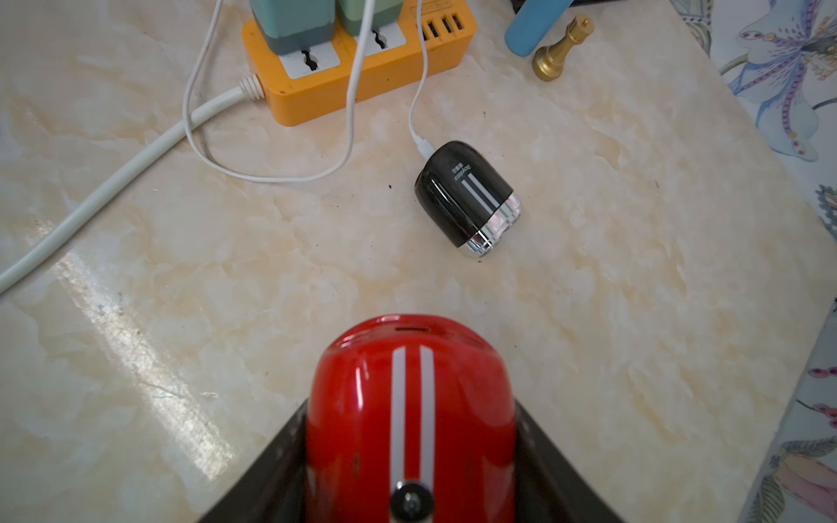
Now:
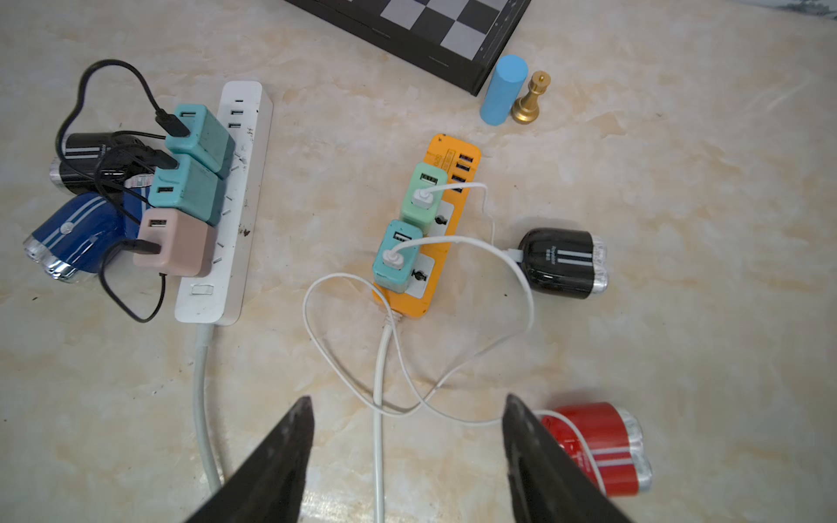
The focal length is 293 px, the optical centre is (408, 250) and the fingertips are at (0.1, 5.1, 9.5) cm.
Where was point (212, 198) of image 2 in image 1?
out of view
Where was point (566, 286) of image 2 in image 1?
[445, 208]
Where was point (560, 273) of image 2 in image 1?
[452, 194]
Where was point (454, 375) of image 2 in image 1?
[267, 199]
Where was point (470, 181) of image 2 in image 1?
[443, 48]
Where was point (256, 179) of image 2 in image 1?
out of view
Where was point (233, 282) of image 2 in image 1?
out of view
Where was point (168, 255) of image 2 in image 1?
out of view
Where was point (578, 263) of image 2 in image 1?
[478, 200]
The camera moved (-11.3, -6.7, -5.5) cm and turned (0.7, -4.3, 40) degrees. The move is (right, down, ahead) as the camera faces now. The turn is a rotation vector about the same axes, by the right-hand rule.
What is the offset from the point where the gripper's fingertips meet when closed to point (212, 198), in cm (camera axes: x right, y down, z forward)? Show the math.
In image 1: out of view, so can't triangulate
Depth by eye ≈ 24.9 cm
Right of the camera ≈ -16.7 cm
Down from the camera ≈ -4.2 cm
From the fingertips = (right, down, depth) - fingertips = (-16.7, -4.2, 24.9) - (0.1, 5.1, 9.5) = (-16.8, -9.3, 15.4) cm
Would the fingertips close on that exact spot? no
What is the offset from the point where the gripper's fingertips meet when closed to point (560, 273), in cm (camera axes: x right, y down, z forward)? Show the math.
In image 1: (452, 194)
Lens distortion: small
Without the rotation = (452, 194) rotated by (-0.7, 4.3, -40) degrees = (427, 174)
Parallax in x = 427 - 560 = -133 px
Pixels from centre = 427 - 408 = 19 px
Depth = (focal length × move right - pixels from centre × move ahead) / parallax = (293 × (-11.3) - 19 × (-5.5)) / (-133) = (-3310.9 - (-104.5)) / (-133) = -3206.4 / (-133) = 24.1 cm
Right of the camera ≈ 12.5 cm
Down from the camera ≈ 1.7 cm
From the fingertips = (right, down, depth) - fingertips = (12.5, 1.7, 24.1) - (0.1, 5.1, 9.5) = (12.4, -3.4, 14.6) cm
Would the fingertips close on that exact spot? no
